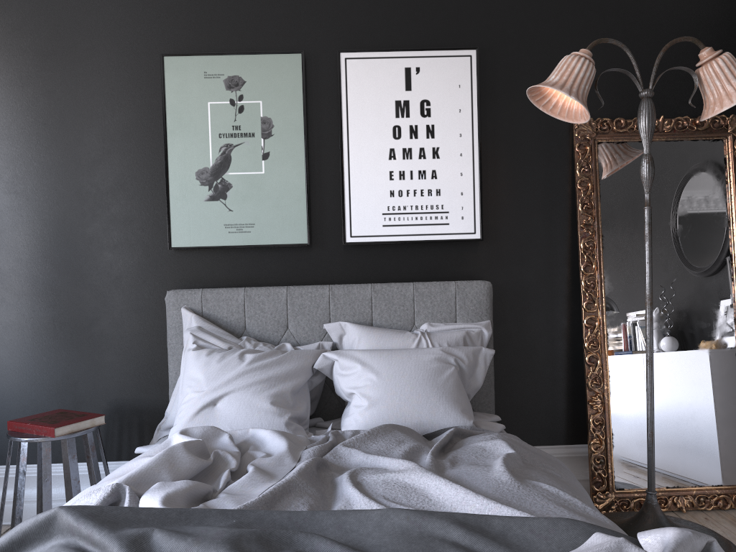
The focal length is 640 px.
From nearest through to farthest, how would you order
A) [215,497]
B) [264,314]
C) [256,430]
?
[215,497]
[256,430]
[264,314]

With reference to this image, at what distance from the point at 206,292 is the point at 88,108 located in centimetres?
124

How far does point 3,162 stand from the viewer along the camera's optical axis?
3.56 meters

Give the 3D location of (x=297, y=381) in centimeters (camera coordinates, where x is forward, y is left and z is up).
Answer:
(302, 34, -44)

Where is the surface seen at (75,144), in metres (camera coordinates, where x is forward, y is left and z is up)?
(3.56, 1.64, 0.81)

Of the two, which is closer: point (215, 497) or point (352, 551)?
point (352, 551)

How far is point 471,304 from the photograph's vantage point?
11.4 feet

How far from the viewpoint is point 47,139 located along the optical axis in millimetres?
3554

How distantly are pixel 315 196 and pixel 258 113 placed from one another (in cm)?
55

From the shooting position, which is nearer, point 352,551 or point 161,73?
point 352,551

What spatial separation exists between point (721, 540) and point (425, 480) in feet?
6.17

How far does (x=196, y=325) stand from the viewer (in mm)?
3307

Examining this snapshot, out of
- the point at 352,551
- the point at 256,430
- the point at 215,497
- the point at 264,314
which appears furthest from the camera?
the point at 264,314

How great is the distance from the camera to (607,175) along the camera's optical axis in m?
3.59

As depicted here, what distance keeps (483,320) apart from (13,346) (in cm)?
264

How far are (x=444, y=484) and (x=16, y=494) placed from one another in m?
2.32

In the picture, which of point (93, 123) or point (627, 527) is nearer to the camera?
point (627, 527)

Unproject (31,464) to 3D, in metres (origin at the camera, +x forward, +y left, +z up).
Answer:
(3.62, 1.91, -1.00)

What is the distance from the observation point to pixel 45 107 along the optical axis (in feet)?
11.6

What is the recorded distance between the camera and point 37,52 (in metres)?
3.54

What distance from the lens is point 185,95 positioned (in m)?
3.52

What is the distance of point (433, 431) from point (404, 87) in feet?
6.22

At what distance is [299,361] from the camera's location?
10.2ft
